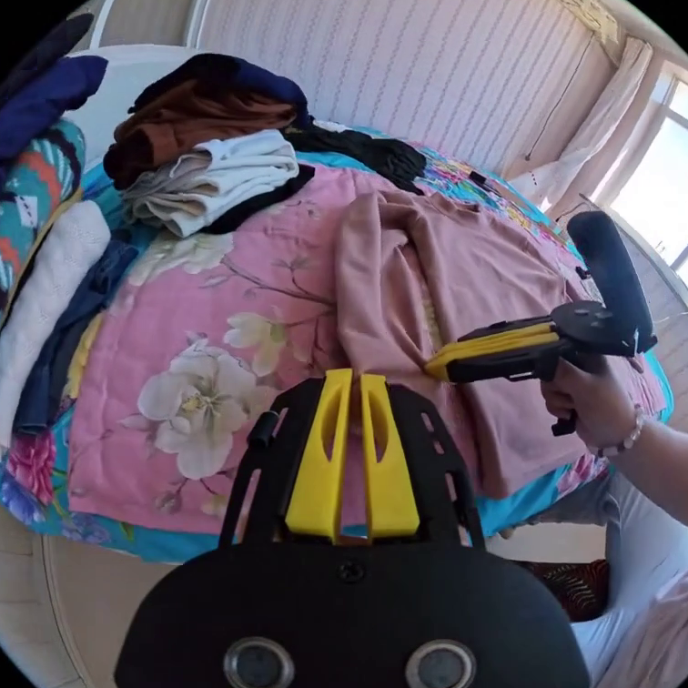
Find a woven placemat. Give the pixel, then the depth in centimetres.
I can't answer that: there isn't a woven placemat in the photo.
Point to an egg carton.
There isn't an egg carton in this view.
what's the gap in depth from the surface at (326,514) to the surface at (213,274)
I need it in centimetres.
24.3 centimetres
